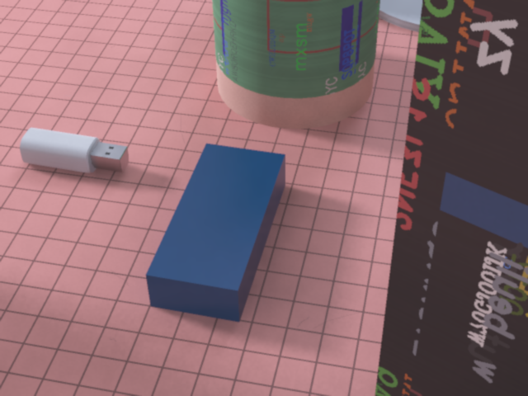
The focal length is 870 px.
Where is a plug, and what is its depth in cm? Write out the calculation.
Pixel: (72, 152)
Opposite edges: (20, 144), (128, 160)
Size in pixels = sqrt((128 - 20)**2 + (160 - 144)**2) = 109 px
True size ~ 4.1 cm
Distance = focal length * true size / size in pixels = 870 * 4.1 / 109 = 32.7 cm
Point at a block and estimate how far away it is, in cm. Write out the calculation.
Pixel: (218, 233)
Opposite edges: (173, 215), (264, 246)
Size in pixels = sqrt((264 - 173)**2 + (246 - 215)**2) = 96 px
True size ~ 3.2 cm
Distance = focal length * true size / size in pixels = 870 * 3.2 / 96 = 29.0 cm
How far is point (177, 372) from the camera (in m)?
0.26
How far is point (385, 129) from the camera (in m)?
0.35
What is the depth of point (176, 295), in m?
0.27
